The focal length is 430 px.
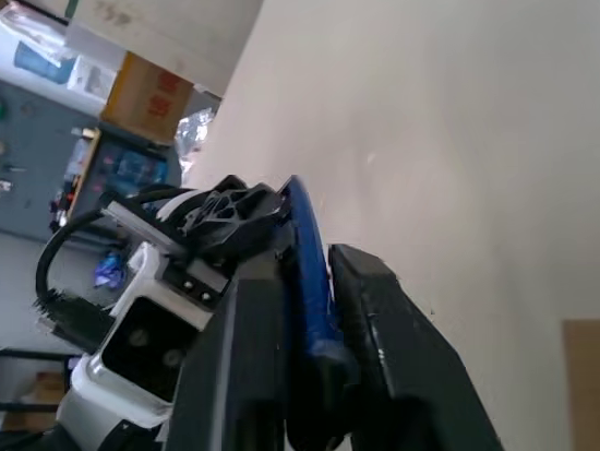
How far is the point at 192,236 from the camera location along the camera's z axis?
0.180 metres

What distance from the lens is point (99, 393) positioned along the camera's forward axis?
171mm

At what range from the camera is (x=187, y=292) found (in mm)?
183

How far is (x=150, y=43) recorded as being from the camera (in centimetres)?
89.8

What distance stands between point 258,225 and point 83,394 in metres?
0.103

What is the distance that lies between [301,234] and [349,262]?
0.017 metres

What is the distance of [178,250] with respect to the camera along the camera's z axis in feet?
0.587

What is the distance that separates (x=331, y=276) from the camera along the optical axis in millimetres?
86

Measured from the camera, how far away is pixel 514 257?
0.639 feet

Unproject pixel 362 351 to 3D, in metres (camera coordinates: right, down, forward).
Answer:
(0.009, 0.019, 0.065)

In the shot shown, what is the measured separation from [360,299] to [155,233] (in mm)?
122

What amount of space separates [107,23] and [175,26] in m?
0.136

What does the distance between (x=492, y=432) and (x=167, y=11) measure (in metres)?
0.988

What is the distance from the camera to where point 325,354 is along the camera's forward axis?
66 millimetres

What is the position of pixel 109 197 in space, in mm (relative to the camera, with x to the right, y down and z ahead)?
(-75, -11, 167)

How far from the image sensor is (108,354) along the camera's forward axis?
0.175 metres

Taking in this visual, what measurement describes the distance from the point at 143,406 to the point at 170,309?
41 mm

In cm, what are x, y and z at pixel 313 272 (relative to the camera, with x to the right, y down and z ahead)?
(0.3, 0.9, 8.3)
